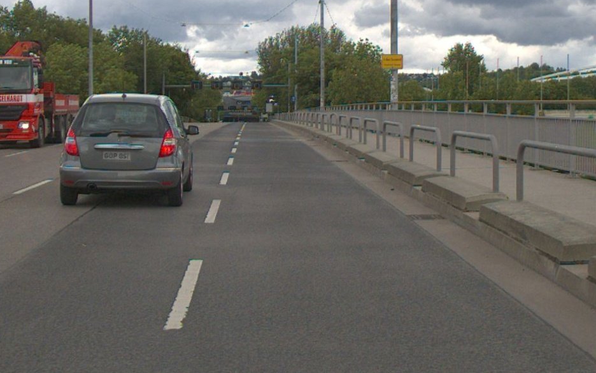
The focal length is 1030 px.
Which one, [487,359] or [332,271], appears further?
[332,271]

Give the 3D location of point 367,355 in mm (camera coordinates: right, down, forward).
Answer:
(437, 1016, 6599)

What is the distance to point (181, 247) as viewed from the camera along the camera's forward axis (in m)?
11.2

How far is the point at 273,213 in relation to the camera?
14.6 m

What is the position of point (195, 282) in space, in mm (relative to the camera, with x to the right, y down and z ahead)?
(-891, 791, 9063)

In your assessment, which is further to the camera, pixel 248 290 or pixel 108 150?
pixel 108 150

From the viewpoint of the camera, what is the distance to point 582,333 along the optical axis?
7.32m

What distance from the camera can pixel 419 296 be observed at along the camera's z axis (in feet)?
28.1

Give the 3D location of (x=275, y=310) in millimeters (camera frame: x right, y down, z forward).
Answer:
(-173, 901, 7941)

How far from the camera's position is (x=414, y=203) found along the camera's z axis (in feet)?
54.0

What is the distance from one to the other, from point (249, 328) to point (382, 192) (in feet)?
37.2

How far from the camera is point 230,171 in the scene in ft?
77.3

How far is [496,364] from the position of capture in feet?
21.1

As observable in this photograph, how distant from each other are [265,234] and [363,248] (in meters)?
1.53

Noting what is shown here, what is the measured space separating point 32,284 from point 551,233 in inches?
187

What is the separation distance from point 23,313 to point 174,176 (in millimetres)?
6311

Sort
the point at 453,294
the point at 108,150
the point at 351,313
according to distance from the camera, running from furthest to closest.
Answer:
the point at 108,150 → the point at 453,294 → the point at 351,313

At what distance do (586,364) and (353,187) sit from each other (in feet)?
41.7

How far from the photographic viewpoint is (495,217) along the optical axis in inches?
461

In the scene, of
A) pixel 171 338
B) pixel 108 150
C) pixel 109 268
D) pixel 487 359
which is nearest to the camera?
pixel 487 359

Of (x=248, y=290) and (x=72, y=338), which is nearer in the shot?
(x=72, y=338)

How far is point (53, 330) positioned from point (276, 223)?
21.2 ft

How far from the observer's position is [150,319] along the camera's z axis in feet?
24.6
